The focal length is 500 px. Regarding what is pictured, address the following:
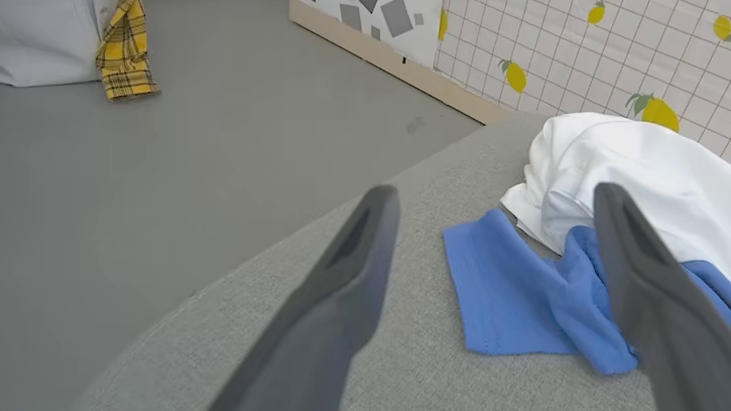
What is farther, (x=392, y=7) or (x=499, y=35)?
(x=392, y=7)

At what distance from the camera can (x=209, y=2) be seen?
160.1 centimetres

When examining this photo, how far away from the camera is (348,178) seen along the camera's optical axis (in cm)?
100.2

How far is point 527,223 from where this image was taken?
338 millimetres

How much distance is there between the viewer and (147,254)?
2.770 feet

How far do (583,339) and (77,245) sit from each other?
80.4 cm

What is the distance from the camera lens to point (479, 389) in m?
0.25

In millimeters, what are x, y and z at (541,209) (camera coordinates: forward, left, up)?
(317, -116, -3)

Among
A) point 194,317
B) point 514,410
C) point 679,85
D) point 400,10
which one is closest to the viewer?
point 514,410

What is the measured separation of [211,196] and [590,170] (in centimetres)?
77.3

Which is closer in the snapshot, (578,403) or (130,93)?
(578,403)

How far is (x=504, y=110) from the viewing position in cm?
110.4

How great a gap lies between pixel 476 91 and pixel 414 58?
193 millimetres

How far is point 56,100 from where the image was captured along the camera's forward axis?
3.740 feet

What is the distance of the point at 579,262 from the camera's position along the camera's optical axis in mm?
273

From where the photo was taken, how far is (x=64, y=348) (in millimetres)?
725

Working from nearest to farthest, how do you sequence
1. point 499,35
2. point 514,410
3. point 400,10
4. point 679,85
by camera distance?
point 514,410
point 679,85
point 499,35
point 400,10

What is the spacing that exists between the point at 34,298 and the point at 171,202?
23.5 centimetres

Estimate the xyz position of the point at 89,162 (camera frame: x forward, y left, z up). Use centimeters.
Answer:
(99.7, 48.6, 8.1)

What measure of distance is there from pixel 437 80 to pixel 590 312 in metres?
1.04

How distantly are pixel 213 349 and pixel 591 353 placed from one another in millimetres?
196

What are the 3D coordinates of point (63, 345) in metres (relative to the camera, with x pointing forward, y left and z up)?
(0.729, 0.379, -0.176)

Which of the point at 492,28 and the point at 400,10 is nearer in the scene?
the point at 492,28
